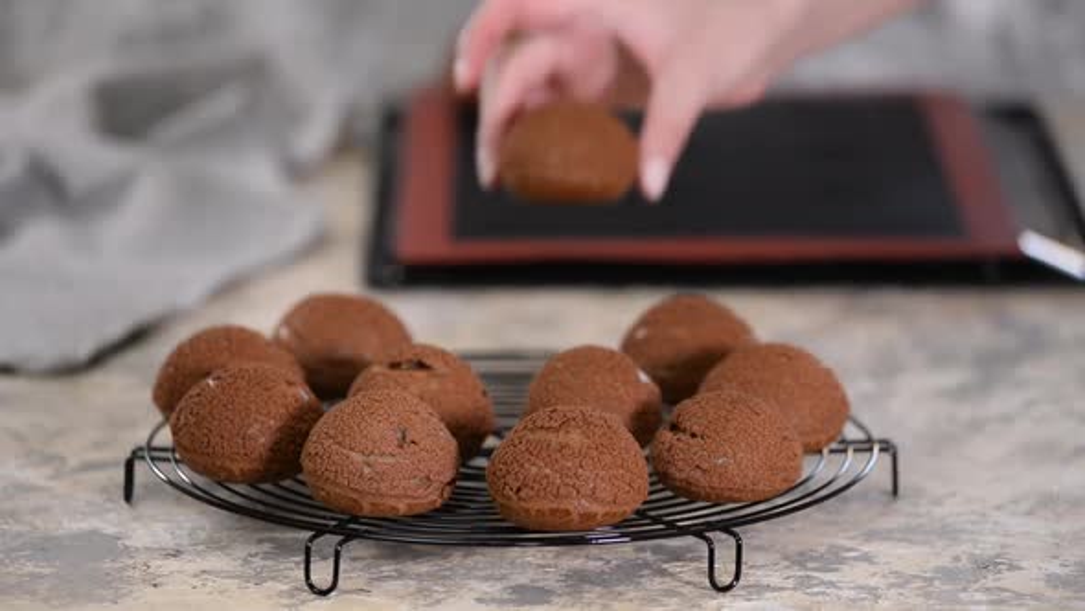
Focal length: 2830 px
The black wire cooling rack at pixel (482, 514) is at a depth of 1.2 meters.
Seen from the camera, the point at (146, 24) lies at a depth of 1.8 meters.
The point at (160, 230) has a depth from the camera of 1.6 meters.
